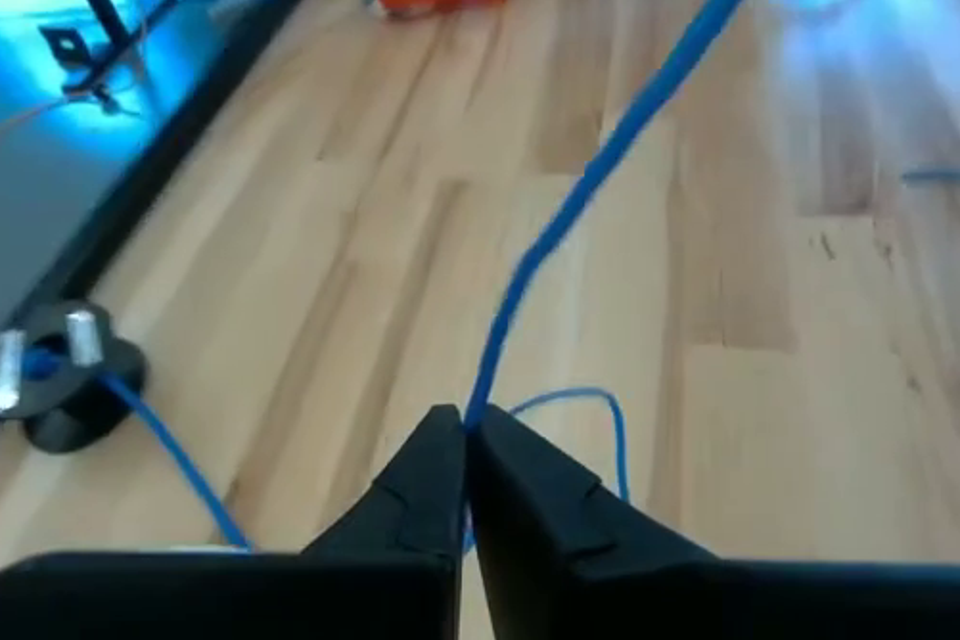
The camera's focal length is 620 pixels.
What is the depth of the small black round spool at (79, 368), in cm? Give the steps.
Real size ~ 7.3 cm
Edges: (52, 453), (99, 307)
Apparent size = sqrt((99 - 52)**2 + (453 - 307)**2) = 153 px
Depth = focal length * real size / apparent size = 620 * 7.3 / 153 = 29.6 cm
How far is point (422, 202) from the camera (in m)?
0.357
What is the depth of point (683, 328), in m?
0.268
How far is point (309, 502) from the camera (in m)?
0.253
